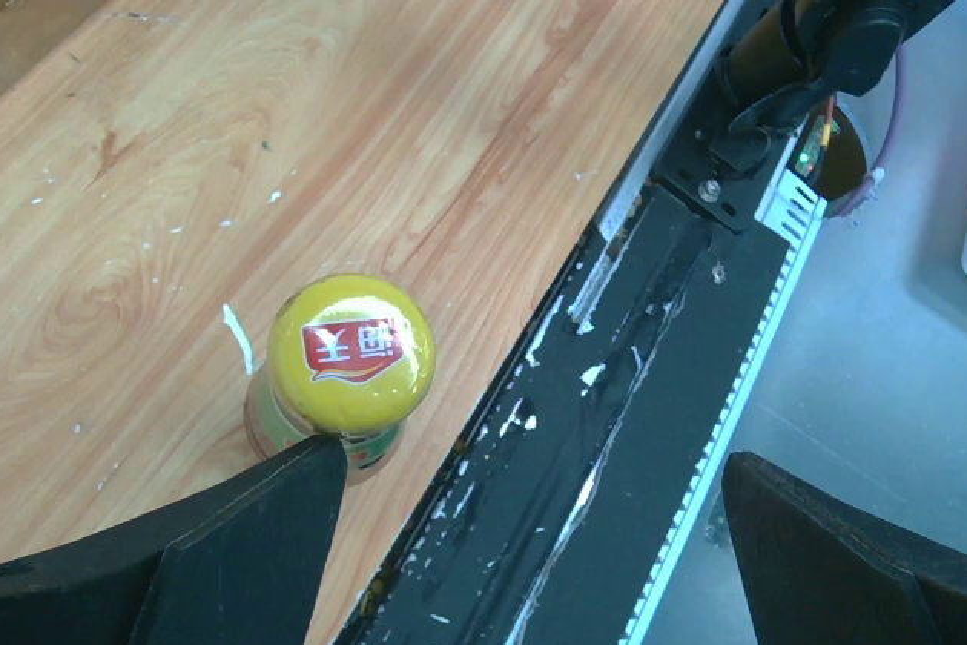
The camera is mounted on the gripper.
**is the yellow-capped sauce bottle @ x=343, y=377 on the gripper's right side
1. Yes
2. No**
2

